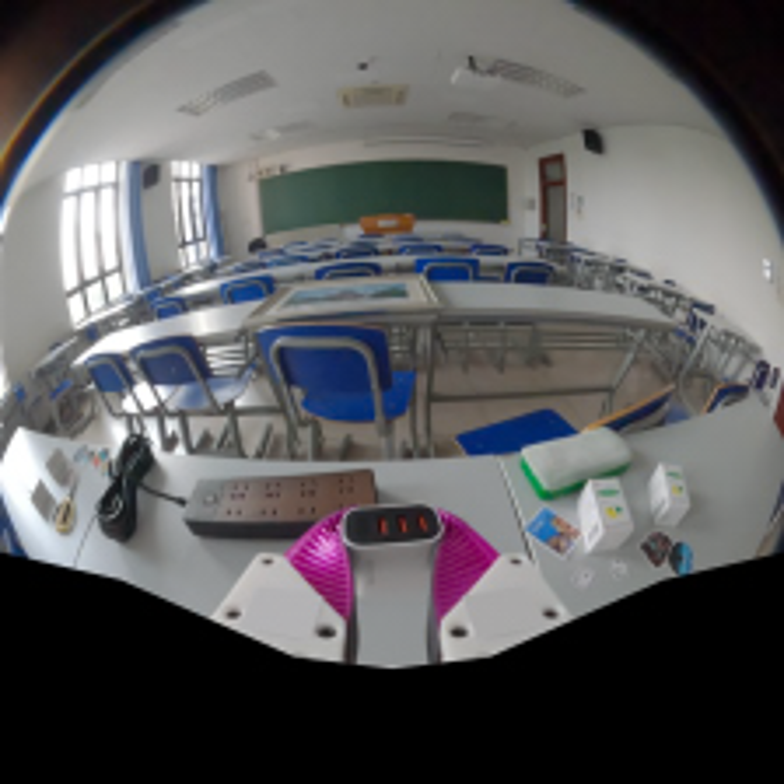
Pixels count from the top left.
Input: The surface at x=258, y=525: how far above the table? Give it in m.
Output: 0.029
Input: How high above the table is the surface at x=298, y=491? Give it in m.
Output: 0.030
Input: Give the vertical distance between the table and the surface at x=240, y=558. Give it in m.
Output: 0.000
